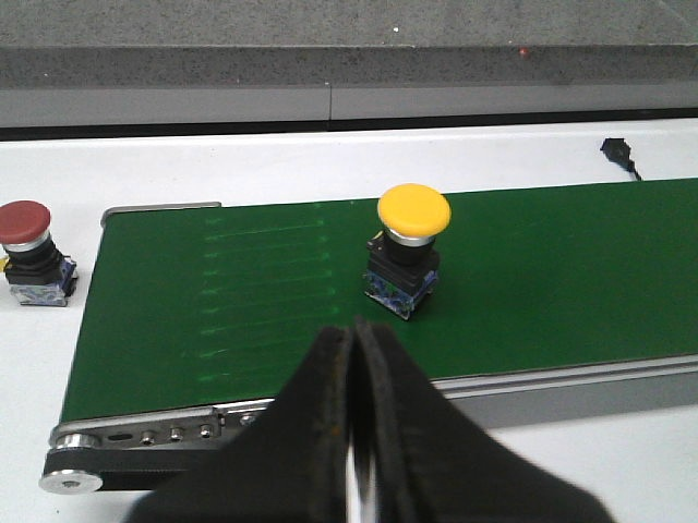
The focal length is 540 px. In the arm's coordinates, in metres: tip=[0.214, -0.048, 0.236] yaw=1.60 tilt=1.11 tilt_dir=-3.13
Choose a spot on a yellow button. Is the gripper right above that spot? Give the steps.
Yellow button: pixel (412, 209)
Where the gripper would land: below the picture
Gap right in the picture ≈ 0.039 m
Gap up in the picture ≈ 0.153 m
Picture right, in the arm's axes = (cos(yaw), sin(yaw)) = (cos(1.60), sin(1.60)) = (-0.029, 1.000)
Picture up, in the arm's axes = (-sin(yaw), cos(yaw)) = (-1.000, -0.029)
Move = gap right * picture right + gap up * picture up = 0.039 * (-0.029, 1.000) + 0.153 * (-1.000, -0.029) = (-0.154, 0.035) m
Goal = tip + move = (0.214, -0.048) + (-0.154, 0.035) = (0.060, -0.013) m
Distance to move = sqrt((-0.154)^2 + 0.035^2) = 0.158 m
Lined up (within 0.02 m)? 0.158 >= 0.02, so no
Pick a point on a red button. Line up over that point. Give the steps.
Red button: pixel (25, 218)
Where the gripper would land: below the picture
Gap right in the picture ≈ -0.201 m
Gap up in the picture ≈ 0.196 m
Picture right, in the arm's axes = (cos(yaw), sin(yaw)) = (cos(1.60), sin(1.60)) = (-0.029, 1.000)
Picture up, in the arm's axes = (-sin(yaw), cos(yaw)) = (-1.000, -0.029)
Move = gap right * picture right + gap up * picture up = -0.201 * (-0.029, 1.000) + 0.196 * (-1.000, -0.029) = (-0.190, -0.207) m
Goal = tip + move = (0.214, -0.048) + (-0.190, -0.207) = (0.024, -0.255) m
Distance to move = sqrt((-0.190)^2 + (-0.207)^2) = 0.281 m
Already lined up (within 0.02 m)? 0.281 >= 0.02, so no
